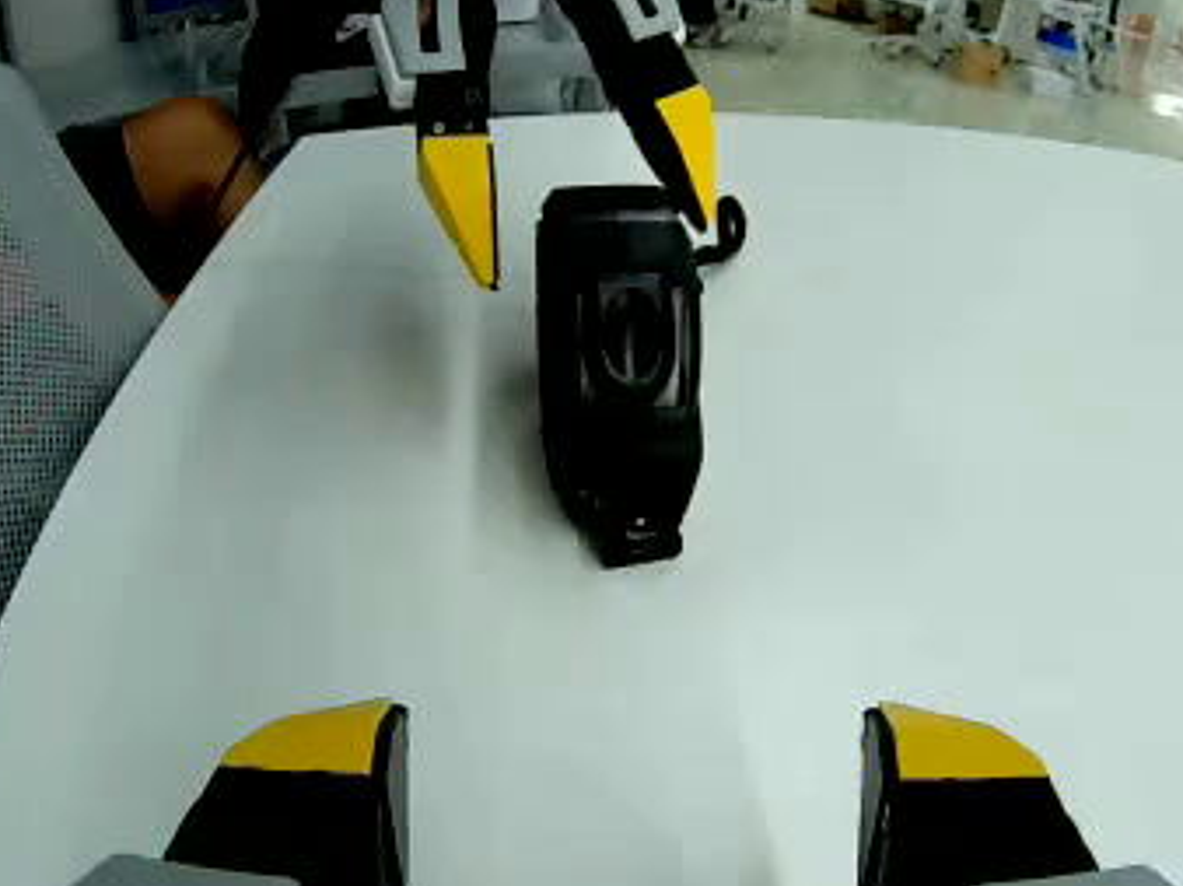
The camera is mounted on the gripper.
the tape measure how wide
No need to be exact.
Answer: 0.05 m
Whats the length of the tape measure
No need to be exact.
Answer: Probably 0.11 m.
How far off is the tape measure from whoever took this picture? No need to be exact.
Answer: 0.21 m.
